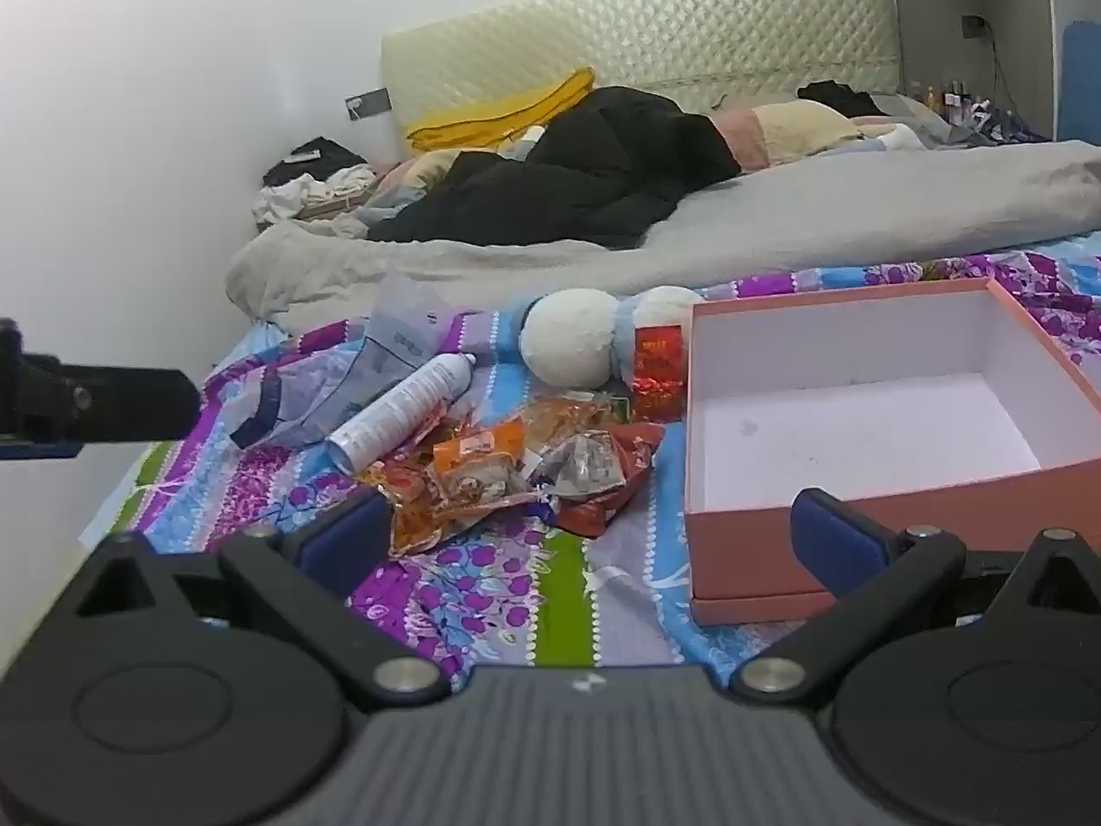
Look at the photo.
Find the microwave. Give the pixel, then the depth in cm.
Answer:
not visible
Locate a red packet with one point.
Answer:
<656, 369>
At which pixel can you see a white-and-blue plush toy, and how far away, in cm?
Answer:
<582, 335>, 70 cm
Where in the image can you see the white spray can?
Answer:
<406, 411>
